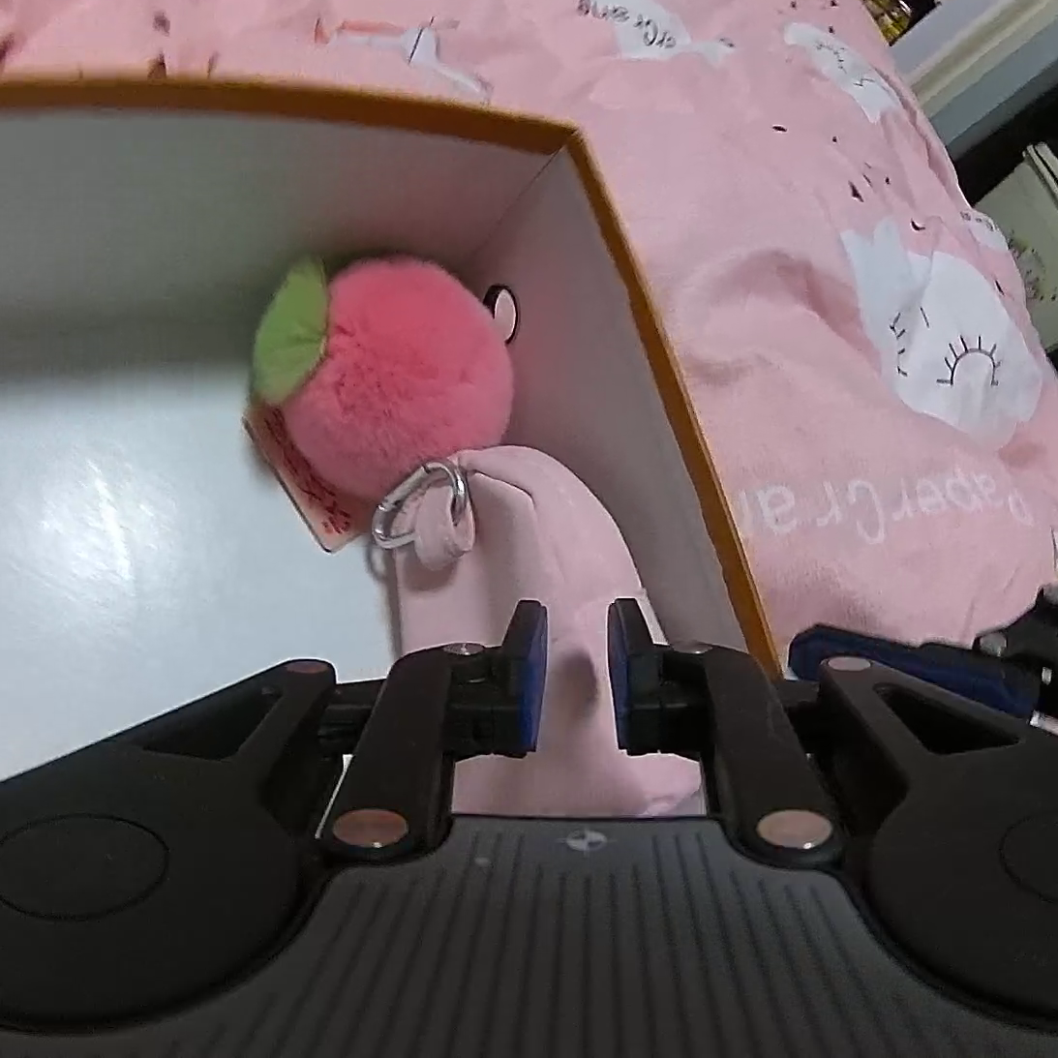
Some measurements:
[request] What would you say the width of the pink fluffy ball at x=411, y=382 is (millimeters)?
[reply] I'd estimate 77 mm.
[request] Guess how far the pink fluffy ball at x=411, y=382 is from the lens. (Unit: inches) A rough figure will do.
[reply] Approximately 9 in.
